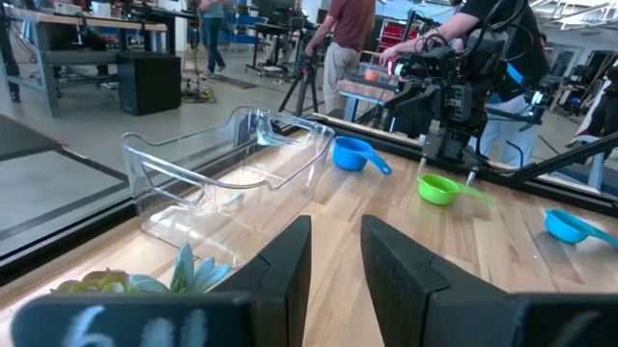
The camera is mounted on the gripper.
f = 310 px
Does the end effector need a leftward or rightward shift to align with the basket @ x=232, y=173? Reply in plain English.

To center on the basket @ x=232, y=173, the arm must translate left.

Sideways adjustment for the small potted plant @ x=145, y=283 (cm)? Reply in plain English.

With respect to the gripper tips, the lateral displacement of the small potted plant @ x=145, y=283 is 10.4 cm left.

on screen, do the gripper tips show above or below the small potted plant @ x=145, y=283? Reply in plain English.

The gripper tips appear above the small potted plant @ x=145, y=283 in the 2D image.

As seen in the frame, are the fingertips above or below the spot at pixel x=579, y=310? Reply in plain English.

The fingertips appear above the spot at pixel x=579, y=310 in the frame.

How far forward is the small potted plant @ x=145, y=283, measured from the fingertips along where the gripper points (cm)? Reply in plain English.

Ignoring sideways offset, the small potted plant @ x=145, y=283 is ahead of the fingertips along the tool axis by 4.7 cm.

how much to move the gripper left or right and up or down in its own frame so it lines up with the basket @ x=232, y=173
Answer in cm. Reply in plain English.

Aligning the claw with the basket @ x=232, y=173 in the end effector's frame takes 14.4 cm left and 12.0 cm down.

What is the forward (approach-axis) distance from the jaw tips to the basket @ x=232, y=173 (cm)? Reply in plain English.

The remaining forward travel before the fingers are even with the basket @ x=232, y=173 is 39.9 cm.

